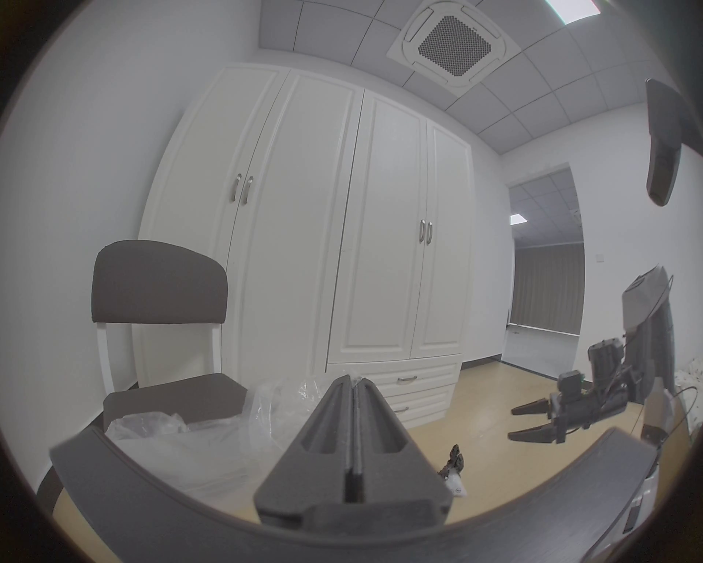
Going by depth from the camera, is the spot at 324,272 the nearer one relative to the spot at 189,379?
No
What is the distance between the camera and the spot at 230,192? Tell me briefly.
57.4 centimetres from the camera.
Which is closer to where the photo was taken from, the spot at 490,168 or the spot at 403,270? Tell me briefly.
The spot at 403,270, I think.
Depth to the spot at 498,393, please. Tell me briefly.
It's 122.4 centimetres away.
